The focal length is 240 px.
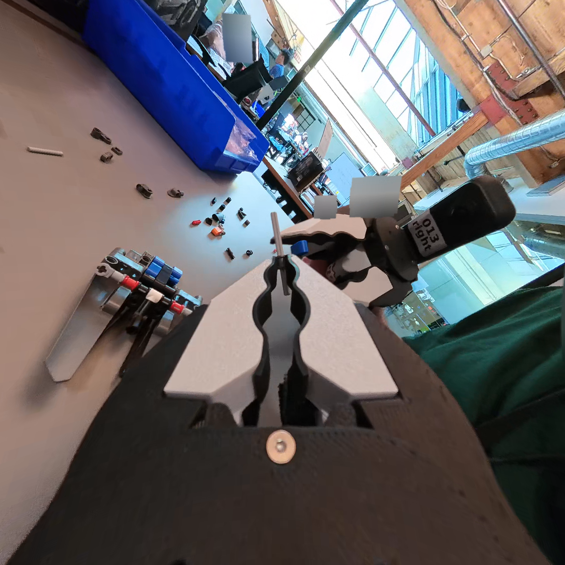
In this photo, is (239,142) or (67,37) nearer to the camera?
(67,37)

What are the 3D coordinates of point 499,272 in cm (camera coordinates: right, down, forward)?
(348.4, -16.3, 380.0)

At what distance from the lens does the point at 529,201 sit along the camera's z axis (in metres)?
3.180

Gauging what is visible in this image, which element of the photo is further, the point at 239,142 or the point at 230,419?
the point at 239,142

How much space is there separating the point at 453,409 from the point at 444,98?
19.348 ft

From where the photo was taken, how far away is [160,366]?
7.0cm

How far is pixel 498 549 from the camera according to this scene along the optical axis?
3.7cm

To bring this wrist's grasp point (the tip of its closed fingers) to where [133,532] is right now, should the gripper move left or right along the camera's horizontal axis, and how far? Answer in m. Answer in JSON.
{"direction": "left", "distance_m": 0.025}

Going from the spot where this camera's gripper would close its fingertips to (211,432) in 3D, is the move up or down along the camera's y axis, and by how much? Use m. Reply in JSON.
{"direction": "down", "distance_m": 0.048}

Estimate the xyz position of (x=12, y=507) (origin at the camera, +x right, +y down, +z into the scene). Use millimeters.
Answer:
(-97, 81, 85)

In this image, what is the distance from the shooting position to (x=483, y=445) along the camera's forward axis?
191mm

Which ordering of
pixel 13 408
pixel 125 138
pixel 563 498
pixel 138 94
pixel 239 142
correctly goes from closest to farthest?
pixel 13 408 < pixel 563 498 < pixel 125 138 < pixel 138 94 < pixel 239 142

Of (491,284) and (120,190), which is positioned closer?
(120,190)

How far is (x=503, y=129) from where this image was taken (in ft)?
10.333

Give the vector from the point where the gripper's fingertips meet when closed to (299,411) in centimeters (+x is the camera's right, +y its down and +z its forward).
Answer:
(1.4, 12.6, 5.1)

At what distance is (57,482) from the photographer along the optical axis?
0.316 feet

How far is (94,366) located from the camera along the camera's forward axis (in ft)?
0.424

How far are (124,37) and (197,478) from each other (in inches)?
22.15

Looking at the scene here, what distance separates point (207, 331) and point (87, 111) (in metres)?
0.343

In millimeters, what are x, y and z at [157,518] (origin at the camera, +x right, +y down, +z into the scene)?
(-21, 40, 40)

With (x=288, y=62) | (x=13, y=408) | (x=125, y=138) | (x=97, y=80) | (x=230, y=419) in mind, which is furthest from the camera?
(x=288, y=62)

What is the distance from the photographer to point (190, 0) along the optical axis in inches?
18.34

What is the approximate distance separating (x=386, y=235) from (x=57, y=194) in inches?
10.84

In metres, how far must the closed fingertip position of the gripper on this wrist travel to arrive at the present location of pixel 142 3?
0.582

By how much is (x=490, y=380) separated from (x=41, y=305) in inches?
13.69

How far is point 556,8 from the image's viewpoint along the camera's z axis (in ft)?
7.649

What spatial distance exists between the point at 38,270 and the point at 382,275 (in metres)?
0.241
